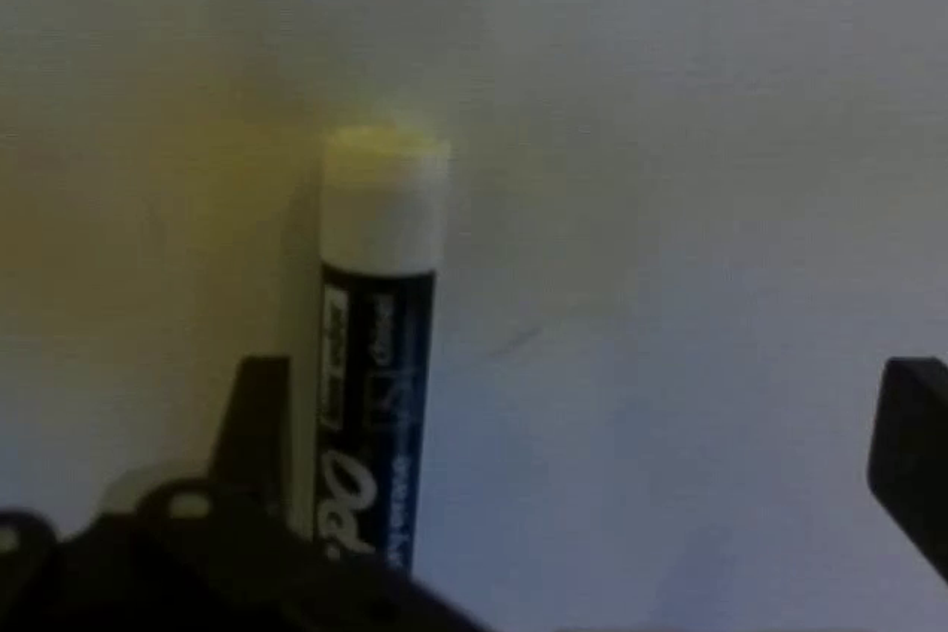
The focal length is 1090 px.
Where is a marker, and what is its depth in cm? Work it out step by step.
Location: (385, 163)
Opposite edges: (321, 343), (428, 351)
Apparent span = √((428 - 321)² + (351 - 343)²) = 107 px
Real span ≈ 1.6 cm
Distance from the camera = focal length · real span / apparent span = 1090 · 1.6 / 107 = 16.3 cm
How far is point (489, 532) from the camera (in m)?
0.185
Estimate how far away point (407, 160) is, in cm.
15.8
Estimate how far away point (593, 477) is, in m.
0.185
